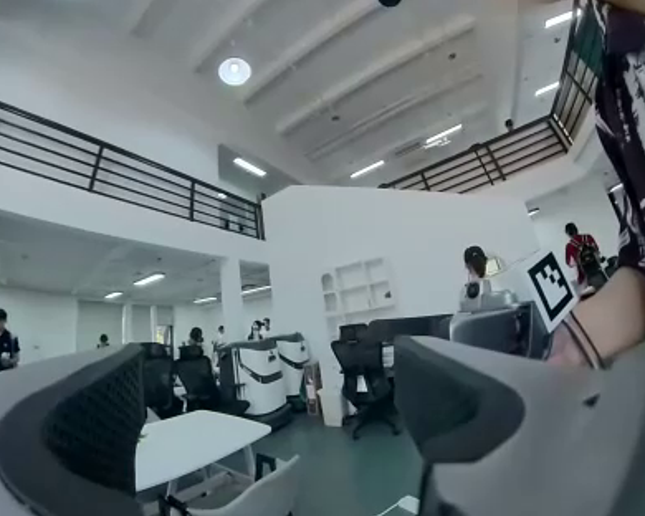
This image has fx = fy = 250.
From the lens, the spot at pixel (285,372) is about 11.5 feet away.
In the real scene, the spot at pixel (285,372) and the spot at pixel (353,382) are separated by 4.2 feet, point to point.
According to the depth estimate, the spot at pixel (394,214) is 11.9 feet from the camera.
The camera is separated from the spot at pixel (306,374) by 11.2 feet.
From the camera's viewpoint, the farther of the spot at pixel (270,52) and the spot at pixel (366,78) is the spot at pixel (366,78).
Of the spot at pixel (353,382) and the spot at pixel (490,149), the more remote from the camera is the spot at pixel (490,149).
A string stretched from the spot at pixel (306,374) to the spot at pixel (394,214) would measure 8.5 feet.
